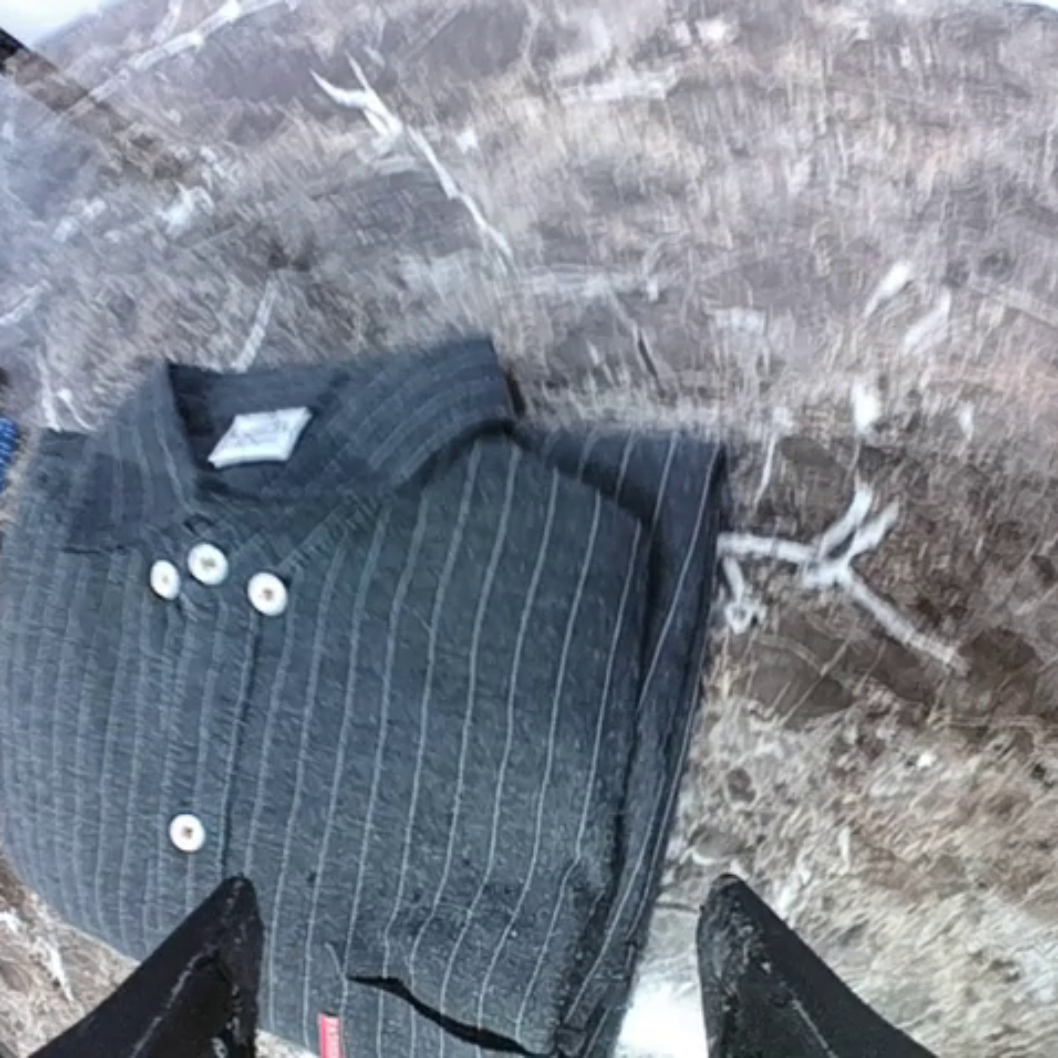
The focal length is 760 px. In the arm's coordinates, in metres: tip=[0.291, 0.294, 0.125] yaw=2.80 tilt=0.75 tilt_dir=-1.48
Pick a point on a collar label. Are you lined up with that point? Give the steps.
Collar label: pixel (260, 437)
Where the gripper would land if lowered straight down: (623, 816)
Offset right in the picture ≈ -0.115 m
Offset up in the picture ≈ 0.115 m
Picture right, in the arm's axes = (cos(yaw), sin(yaw)) = (cos(2.80), sin(2.80)) = (-0.942, 0.335)
Picture up, in the arm's axes = (-sin(yaw), cos(yaw)) = (-0.335, -0.942)
Move = offset right × picture right + offset up × picture up = -0.115 × (-0.942, 0.335) + 0.115 × (-0.335, -0.942) = (0.070, -0.147) m
New position = tip + move = (0.291, 0.294) + (0.070, -0.147) = (0.361, 0.147) m
Length of the move = √(0.070² + (-0.147)²) = 0.163 m
Lined up (within 0.02 m)? 0.163 ≥ 0.02, so no
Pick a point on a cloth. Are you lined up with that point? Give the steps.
Cloth: pixel (372, 669)
Where the gripper would land if lowered straight down: (623, 816)
Offset right in the picture ≈ -0.066 m
Offset up in the picture ≈ 0.039 m
Picture right, in the arm's axes = (cos(yaw), sin(yaw)) = (cos(2.80), sin(2.80)) = (-0.942, 0.335)
Picture up, in the arm's axes = (-sin(yaw), cos(yaw)) = (-0.335, -0.942)
Move = offset right × picture right + offset up × picture up = -0.066 × (-0.942, 0.335) + 0.039 × (-0.335, -0.942) = (0.049, -0.059) m
New position = tip + move = (0.291, 0.294) + (0.049, -0.059) = (0.340, 0.235) m
Length of the move = √(0.049² + (-0.059)²) = 0.077 m
Lined up (within 0.02 m)? 0.077 ≥ 0.02, so no
